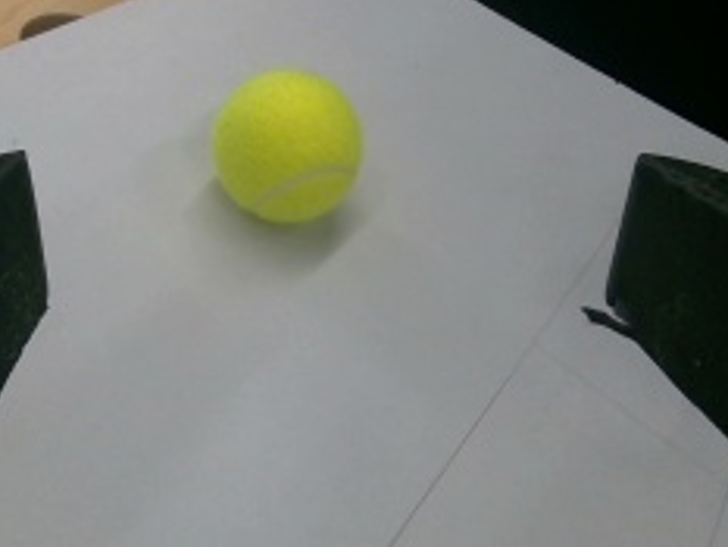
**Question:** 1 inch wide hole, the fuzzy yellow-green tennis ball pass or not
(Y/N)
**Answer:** N

